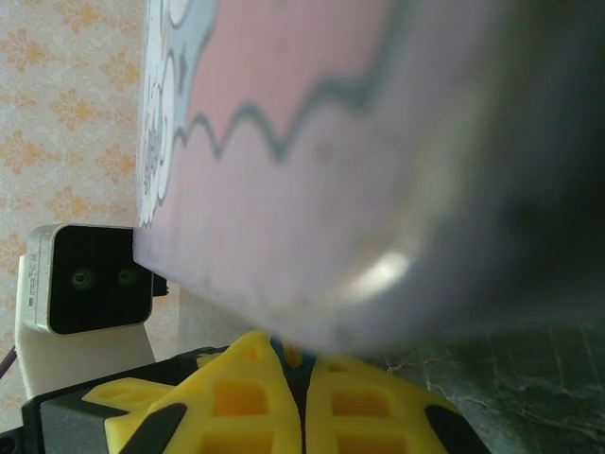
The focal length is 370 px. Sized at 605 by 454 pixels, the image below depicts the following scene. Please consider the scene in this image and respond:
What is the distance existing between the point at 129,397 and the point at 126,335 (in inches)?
2.54

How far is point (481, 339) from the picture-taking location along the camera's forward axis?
9.0 cm

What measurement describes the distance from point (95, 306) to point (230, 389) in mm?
104

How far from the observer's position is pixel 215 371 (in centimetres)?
7.4

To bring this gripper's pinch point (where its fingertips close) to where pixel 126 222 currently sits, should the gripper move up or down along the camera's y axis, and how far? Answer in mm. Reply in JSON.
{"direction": "up", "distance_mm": 37}

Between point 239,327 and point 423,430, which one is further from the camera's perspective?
point 239,327

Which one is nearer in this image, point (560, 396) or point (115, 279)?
point (560, 396)

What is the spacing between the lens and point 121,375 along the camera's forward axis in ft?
0.469

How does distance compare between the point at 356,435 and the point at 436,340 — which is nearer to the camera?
the point at 356,435

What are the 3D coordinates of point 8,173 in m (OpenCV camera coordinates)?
(-0.415, -0.070, 0.509)

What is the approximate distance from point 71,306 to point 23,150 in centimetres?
50.3

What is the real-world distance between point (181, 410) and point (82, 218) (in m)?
0.581

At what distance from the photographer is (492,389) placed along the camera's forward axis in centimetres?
8.7

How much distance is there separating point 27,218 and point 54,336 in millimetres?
477

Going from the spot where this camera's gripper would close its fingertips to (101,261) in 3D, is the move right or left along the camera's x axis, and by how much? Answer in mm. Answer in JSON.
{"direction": "left", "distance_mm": 85}

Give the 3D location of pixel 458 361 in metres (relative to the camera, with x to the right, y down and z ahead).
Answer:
(0.040, 0.036, 0.095)

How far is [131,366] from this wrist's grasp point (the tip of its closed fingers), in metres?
0.105

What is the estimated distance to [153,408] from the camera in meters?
0.063

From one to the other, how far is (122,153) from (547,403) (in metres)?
0.614

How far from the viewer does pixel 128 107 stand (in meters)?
0.569

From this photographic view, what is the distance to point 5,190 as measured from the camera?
0.509 meters

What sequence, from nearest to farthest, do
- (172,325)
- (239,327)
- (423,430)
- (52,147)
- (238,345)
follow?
(423,430), (238,345), (239,327), (52,147), (172,325)

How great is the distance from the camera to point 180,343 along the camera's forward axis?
1.765 feet

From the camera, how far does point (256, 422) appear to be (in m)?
0.059

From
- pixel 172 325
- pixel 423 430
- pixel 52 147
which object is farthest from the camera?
pixel 172 325

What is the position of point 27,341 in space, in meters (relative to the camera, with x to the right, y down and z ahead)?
(-0.109, 0.046, 0.144)

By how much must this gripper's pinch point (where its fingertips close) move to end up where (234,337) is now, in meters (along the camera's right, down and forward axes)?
(-0.055, 0.051, 0.187)
